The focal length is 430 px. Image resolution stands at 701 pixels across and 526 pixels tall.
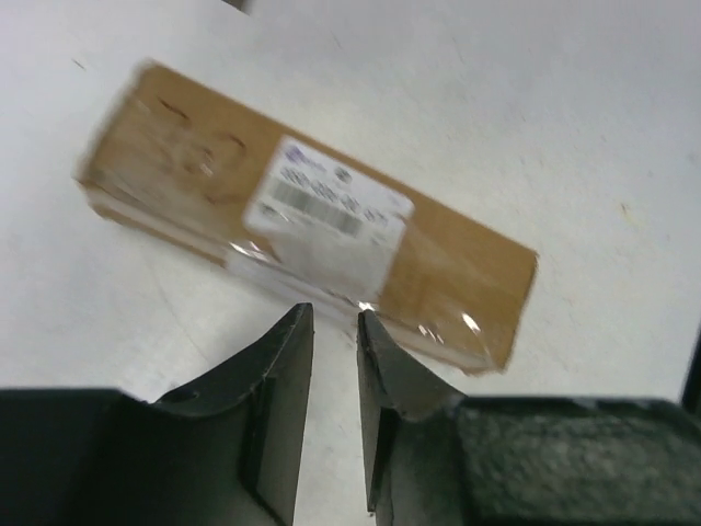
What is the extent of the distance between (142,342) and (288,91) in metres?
0.189

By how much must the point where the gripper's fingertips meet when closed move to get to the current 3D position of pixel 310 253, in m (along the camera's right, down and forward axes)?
(-0.013, -0.024, 0.054)

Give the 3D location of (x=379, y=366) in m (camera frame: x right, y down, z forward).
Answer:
(0.007, 0.021, 0.092)

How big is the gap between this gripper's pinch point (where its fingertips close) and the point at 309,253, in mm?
61

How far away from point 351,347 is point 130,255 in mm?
145

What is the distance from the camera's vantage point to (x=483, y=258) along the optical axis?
0.225 metres

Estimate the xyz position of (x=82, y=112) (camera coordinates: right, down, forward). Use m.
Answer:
(-0.162, -0.095, 0.260)

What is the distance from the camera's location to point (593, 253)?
34.1cm

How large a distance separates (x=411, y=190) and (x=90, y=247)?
0.187 meters

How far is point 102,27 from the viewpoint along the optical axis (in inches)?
10.68

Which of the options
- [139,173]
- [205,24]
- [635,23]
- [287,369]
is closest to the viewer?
[287,369]

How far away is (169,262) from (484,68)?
28.1cm

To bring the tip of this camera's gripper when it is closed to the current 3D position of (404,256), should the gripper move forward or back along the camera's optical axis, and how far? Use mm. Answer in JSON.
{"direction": "forward", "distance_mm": 66}

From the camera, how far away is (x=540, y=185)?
0.338 metres

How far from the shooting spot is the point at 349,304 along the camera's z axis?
209 mm

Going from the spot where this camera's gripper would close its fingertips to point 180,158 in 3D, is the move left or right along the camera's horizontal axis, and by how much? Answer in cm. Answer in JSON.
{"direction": "left", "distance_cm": 7.2}

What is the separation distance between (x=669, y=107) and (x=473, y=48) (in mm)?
201

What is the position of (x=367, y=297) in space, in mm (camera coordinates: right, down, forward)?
(9, 14, 208)

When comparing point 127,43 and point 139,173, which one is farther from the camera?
point 127,43

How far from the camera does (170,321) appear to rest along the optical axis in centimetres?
25.3

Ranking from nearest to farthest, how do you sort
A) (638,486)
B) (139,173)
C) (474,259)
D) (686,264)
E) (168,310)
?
(638,486) < (139,173) < (474,259) < (168,310) < (686,264)

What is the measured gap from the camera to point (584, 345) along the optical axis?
1.066 ft

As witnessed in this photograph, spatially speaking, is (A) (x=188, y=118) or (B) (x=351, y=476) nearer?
(A) (x=188, y=118)

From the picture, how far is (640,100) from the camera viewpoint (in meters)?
0.382

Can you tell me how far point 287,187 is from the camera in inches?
8.02

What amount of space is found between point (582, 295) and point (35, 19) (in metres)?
0.418

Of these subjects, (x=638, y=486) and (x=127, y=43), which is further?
(x=127, y=43)
